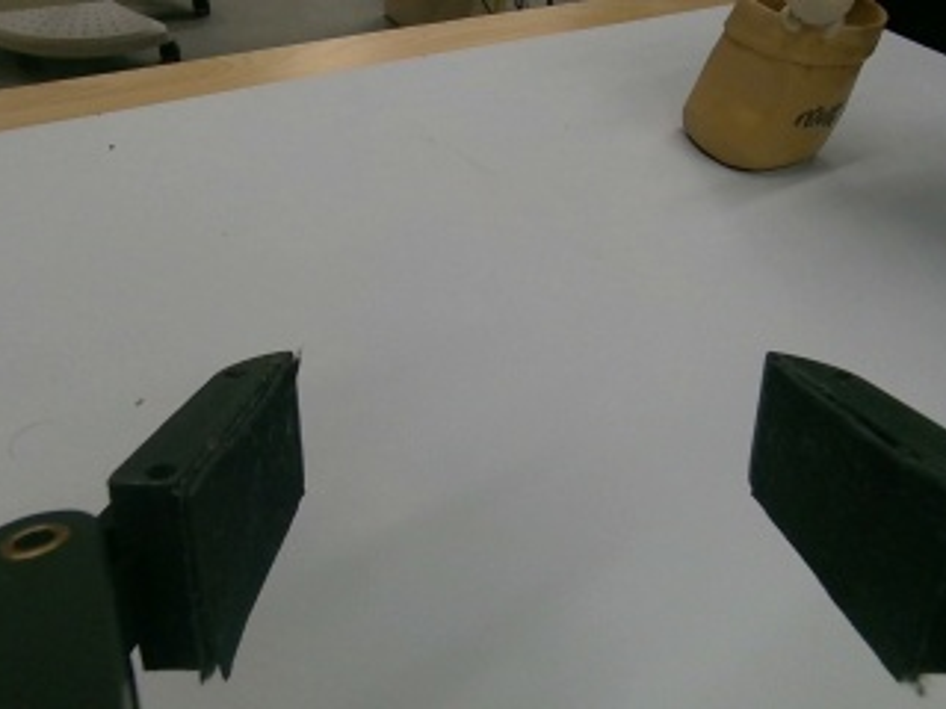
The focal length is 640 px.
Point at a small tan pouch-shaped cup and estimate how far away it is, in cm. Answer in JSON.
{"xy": [764, 104], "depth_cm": 32.9}
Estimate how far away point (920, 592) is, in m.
0.069
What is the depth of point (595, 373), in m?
0.244
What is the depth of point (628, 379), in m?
0.244
